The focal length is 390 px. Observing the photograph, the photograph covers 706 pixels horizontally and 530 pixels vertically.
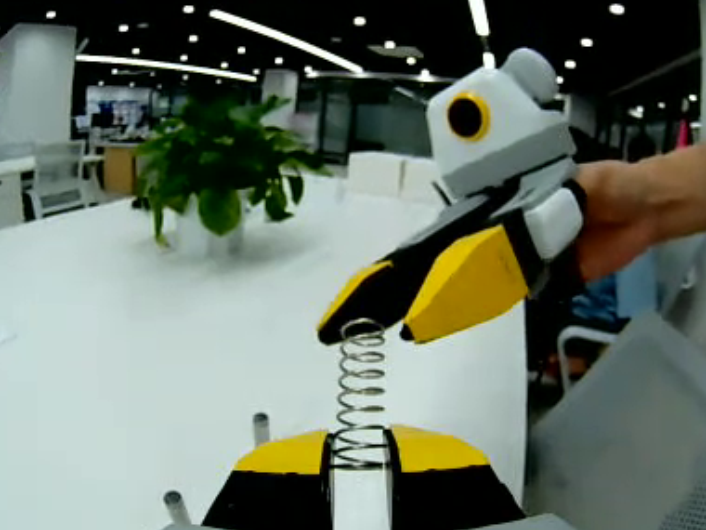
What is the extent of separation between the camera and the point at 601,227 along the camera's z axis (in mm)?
206

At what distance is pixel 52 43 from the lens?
364.1 cm

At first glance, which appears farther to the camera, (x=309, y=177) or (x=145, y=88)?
(x=145, y=88)

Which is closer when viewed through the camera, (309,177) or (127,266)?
(127,266)

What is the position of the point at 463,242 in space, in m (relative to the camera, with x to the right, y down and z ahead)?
(0.040, -0.008, 0.137)

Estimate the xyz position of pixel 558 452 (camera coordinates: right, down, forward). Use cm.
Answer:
(17.6, 16.3, 27.6)

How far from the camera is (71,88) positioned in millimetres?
4241

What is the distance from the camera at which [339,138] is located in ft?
18.086

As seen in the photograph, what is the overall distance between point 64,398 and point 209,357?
173mm

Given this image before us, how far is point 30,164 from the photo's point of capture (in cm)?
214.1

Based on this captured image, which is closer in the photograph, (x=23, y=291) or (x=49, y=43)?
(x=23, y=291)

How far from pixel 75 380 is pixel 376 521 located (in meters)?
0.326

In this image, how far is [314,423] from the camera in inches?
13.26

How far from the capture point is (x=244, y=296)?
0.572 metres

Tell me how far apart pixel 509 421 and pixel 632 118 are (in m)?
5.651

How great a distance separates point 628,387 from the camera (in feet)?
0.795

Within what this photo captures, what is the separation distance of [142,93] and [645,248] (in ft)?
22.729
